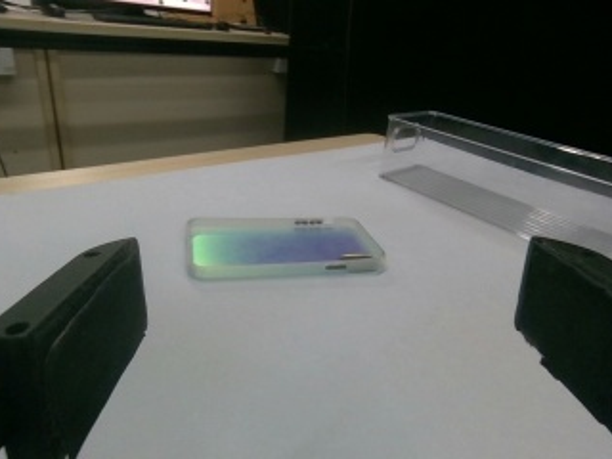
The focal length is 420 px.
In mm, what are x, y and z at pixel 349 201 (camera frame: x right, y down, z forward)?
(44, -29, 430)

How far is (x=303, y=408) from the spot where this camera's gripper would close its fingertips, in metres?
0.115

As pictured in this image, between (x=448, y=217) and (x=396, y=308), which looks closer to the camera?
(x=396, y=308)

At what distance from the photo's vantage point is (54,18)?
3.914 feet

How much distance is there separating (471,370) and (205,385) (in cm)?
14.7

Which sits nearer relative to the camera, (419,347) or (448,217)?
(419,347)

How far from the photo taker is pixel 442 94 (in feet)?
3.983

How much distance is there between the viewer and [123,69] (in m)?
1.397

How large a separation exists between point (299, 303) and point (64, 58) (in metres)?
1.376

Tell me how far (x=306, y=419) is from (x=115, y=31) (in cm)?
108.2

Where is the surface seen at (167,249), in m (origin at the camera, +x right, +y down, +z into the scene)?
(-0.103, 0.015, 0.304)

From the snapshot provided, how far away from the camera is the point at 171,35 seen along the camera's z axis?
1.094 m

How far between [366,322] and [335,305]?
0.91 inches

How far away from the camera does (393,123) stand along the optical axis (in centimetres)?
46.8

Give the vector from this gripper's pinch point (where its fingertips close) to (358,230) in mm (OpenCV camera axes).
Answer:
(41, -7, 250)

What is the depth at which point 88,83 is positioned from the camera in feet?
4.391

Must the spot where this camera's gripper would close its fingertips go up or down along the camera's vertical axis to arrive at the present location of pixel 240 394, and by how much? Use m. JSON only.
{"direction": "down", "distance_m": 0.073}

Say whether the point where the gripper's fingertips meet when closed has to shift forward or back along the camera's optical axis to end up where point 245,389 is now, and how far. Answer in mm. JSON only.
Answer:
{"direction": "forward", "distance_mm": 90}

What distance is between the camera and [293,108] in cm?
150.1

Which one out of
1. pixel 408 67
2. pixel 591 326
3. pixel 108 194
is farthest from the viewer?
pixel 408 67

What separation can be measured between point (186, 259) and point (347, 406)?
15.5 cm

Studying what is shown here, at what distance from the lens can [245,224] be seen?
13.36 inches

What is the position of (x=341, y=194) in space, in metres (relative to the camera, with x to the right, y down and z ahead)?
(0.037, -0.038, 0.445)

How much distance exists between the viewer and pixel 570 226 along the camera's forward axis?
1.228ft

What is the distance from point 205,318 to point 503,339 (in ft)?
0.609

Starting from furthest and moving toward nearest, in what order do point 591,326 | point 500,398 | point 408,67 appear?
point 408,67
point 500,398
point 591,326

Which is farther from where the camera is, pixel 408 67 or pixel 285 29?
pixel 285 29
